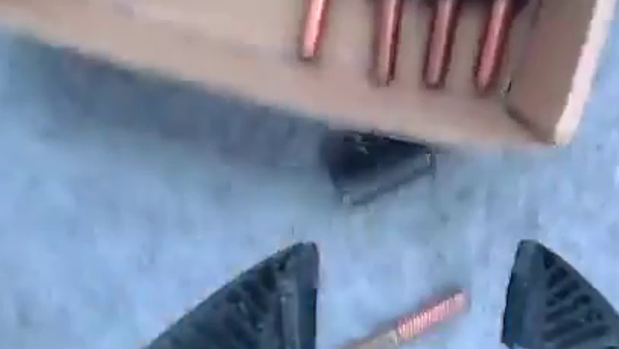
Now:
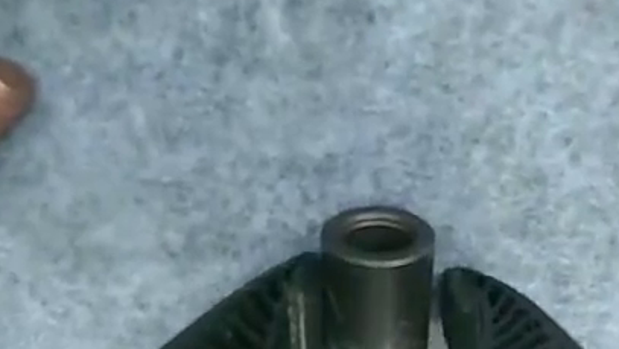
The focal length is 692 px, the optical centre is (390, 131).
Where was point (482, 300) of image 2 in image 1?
on the gripper
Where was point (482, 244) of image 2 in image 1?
out of view
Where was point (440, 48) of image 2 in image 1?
out of view
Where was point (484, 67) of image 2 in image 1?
out of view
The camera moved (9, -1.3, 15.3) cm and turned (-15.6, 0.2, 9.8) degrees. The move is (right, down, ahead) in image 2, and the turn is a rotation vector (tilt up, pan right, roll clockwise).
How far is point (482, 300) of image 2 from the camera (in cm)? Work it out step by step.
Same point in image 1: it moves with the camera, so can't triangulate
Estimated depth ≈ 10.6 cm
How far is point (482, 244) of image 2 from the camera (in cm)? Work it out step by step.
Same point in image 1: out of view, so can't triangulate
Estimated depth ≈ 11.6 cm
